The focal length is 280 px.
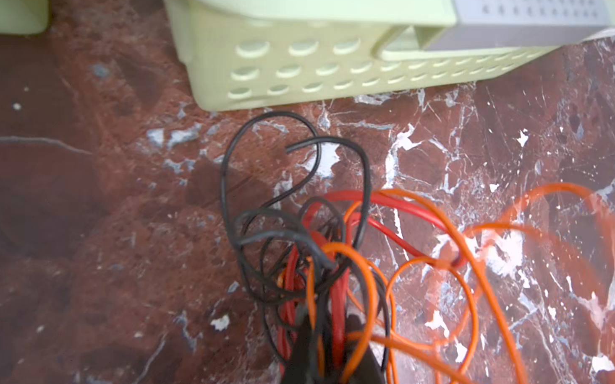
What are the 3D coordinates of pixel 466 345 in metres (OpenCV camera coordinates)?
(0.088, 0.079, 0.154)

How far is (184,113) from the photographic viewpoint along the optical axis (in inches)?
4.76

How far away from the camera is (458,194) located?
6.43 inches

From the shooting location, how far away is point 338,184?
139 millimetres

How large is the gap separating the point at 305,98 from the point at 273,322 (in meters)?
0.092

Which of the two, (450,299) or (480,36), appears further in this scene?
(450,299)

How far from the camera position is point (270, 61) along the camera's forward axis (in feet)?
0.278

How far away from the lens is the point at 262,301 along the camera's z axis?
11.6 cm

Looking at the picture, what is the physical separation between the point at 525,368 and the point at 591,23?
0.578 ft

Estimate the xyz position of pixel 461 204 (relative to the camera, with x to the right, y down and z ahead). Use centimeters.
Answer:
(9.4, 0.7, 16.3)

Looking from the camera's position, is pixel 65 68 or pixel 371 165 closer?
pixel 65 68

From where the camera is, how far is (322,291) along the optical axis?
8.1 centimetres

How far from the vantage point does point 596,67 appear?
23.5 cm

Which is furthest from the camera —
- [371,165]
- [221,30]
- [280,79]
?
[371,165]

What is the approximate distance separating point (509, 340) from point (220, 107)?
0.198m

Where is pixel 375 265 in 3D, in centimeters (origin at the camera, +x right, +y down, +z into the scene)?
(3.4, 3.4, 14.1)

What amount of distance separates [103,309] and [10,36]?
0.095 m

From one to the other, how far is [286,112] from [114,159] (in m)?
0.070

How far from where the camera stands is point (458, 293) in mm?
156

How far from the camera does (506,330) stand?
164mm

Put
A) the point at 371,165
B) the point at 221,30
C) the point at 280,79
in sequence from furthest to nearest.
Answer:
the point at 371,165 → the point at 280,79 → the point at 221,30

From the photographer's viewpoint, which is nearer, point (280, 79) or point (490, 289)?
point (280, 79)

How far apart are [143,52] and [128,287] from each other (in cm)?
8.6
